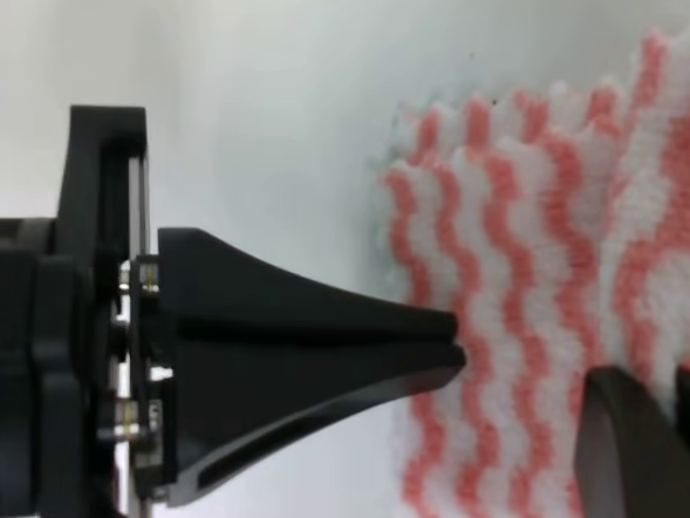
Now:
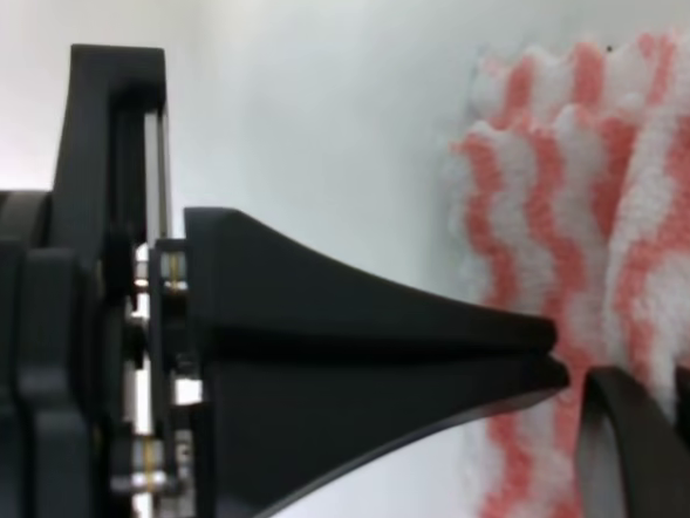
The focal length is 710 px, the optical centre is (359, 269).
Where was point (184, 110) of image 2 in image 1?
[165, 152]
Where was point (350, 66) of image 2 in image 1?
[299, 116]
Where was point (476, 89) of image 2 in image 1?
[395, 135]
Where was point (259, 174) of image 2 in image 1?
[226, 203]
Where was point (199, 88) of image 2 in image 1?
[177, 134]
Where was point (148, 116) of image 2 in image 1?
[131, 160]
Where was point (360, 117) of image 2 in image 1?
[307, 157]
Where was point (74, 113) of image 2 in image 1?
[77, 154]
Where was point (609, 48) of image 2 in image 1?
[494, 102]
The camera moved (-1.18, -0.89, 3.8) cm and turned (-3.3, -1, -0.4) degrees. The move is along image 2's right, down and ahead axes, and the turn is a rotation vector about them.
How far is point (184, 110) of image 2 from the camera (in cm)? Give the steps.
In image 1: (165, 152)
Lens distortion: small
Corrected for the turn = (165, 152) rotated by (3.3, 1, 0.4) degrees = (177, 109)
Shift in x = 177 − 184 = -7 px, too small to triangulate
Estimated depth ≈ 19.8 cm
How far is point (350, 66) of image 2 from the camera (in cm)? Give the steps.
In image 1: (299, 116)
Lens distortion: small
Corrected for the turn = (299, 116) rotated by (3.3, 1, 0.4) degrees = (312, 72)
Shift in x = 312 − 350 = -38 px
Pixels from centre = 312 − 359 = -47 px
Depth = (focal length × move right − pixels from centre × move ahead) / shift = (710 × (-1.18) − (-47) × 3.8) / (-38) = (-837.8 − (-178.6)) / (-38) = -659.2 / (-38) = 17.3 cm
